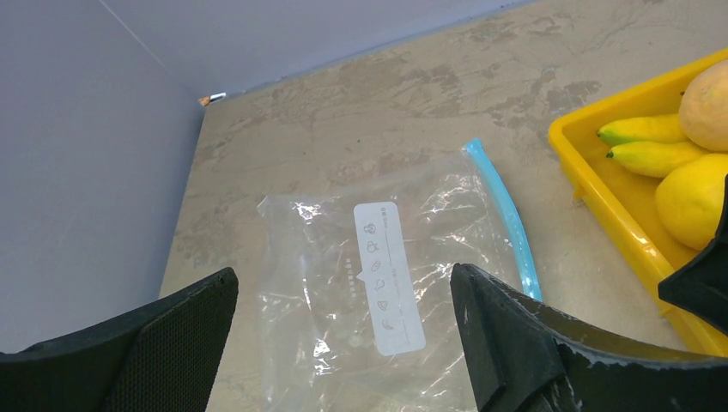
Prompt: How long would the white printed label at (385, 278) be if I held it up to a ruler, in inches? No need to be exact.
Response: Around 5 inches long.

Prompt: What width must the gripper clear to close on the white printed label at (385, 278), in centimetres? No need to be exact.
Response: I'd estimate 4 centimetres.

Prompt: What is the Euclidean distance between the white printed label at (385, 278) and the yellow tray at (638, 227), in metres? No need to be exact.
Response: 0.20 metres or so.

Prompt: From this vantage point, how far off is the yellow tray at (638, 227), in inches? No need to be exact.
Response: The yellow tray at (638, 227) sits about 11 inches away.

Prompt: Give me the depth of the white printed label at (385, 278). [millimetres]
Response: That's 306 millimetres.

